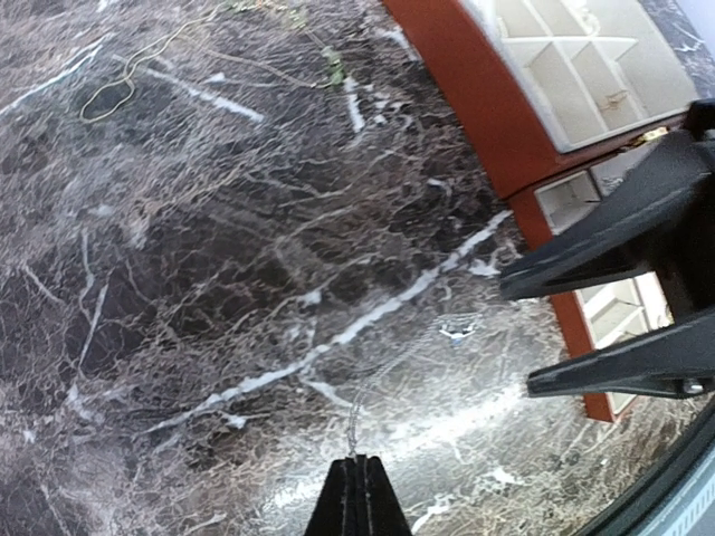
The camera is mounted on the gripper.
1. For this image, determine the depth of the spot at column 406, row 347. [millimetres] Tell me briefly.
The spot at column 406, row 347 sits about 191 mm away.
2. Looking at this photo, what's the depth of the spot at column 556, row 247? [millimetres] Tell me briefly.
Approximately 101 mm.
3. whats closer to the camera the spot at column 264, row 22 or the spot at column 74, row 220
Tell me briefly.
The spot at column 74, row 220 is in front.
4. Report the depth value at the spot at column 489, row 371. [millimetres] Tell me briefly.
Somewhere near 197 mm.
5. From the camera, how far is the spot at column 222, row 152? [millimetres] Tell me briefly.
That's 190 mm.
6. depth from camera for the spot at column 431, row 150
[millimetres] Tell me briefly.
The spot at column 431, row 150 sits about 213 mm away.
